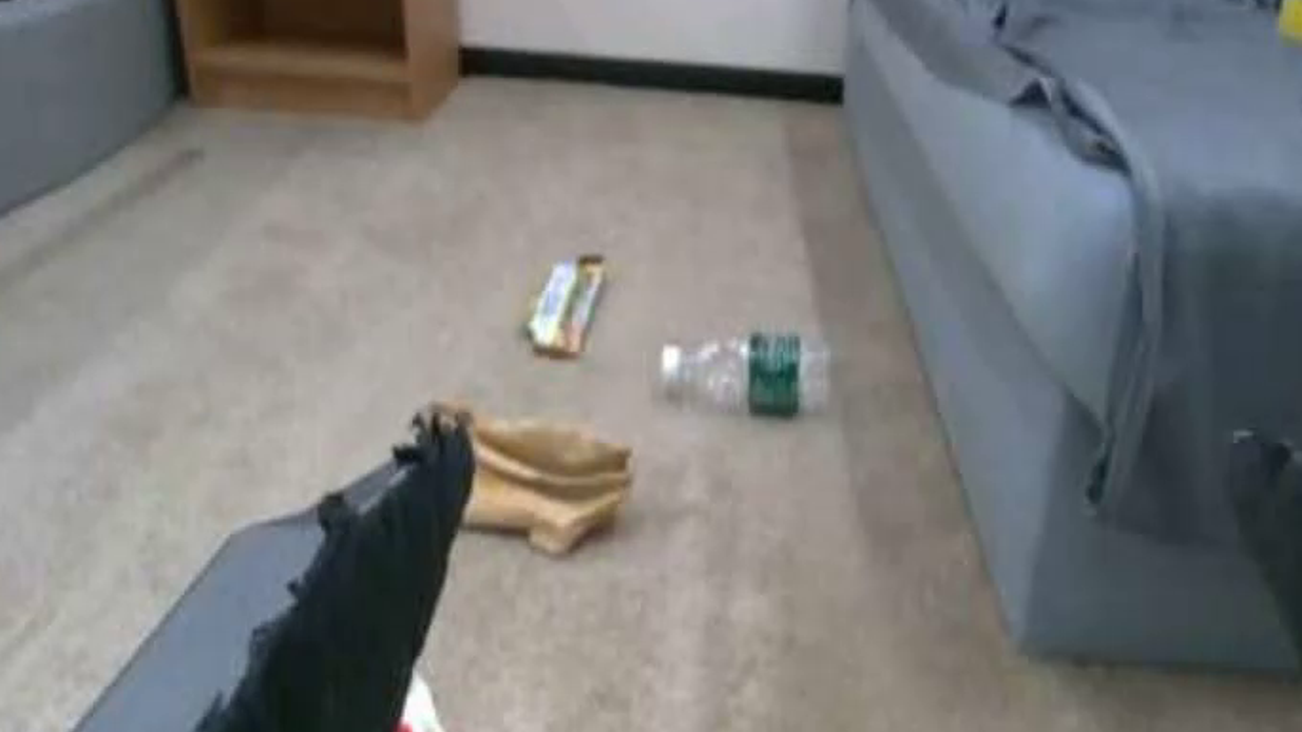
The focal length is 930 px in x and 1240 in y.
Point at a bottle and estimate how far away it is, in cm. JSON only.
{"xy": [768, 375], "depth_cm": 96.7}
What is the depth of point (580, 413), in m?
0.960
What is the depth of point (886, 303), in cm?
124.4
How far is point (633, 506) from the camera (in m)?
0.849
